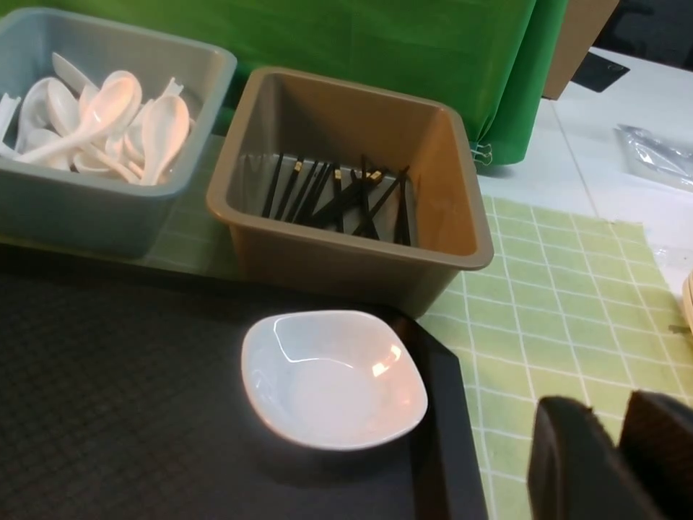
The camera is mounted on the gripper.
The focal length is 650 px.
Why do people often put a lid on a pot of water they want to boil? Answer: To trap heat so it boils faster
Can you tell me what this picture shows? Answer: A white dish sits on a dark surface in front of a grey bin of white spoons and a brown bin of dark sticks, with green cloth around them.
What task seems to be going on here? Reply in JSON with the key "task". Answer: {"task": "sorting or setting out tableware"}
Can you tell if the spot at x=632, y=27 is more than 110cm away from the camera? Yes or no? Answer: Yes
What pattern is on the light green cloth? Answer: A grid of white lines
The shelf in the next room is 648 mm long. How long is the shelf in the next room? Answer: The shelf in the next room is 648 mm long.
How far from the camera would you say the spot at x=68, y=227 is? Tell me briefly. Answer: Roughly 53.0cm from the viewpoint.
how far away is the green checked cloth at x=541, y=289 from the camera in this shot
Tell me briefly. Answer: Approximately 64.6cm.
